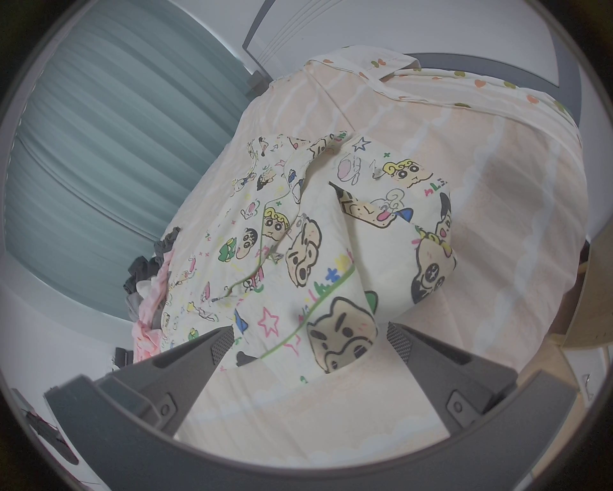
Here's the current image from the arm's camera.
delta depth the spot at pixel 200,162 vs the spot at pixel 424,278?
110.1 cm
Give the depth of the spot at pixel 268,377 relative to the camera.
13.7 cm
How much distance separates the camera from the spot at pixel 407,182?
13.5 cm
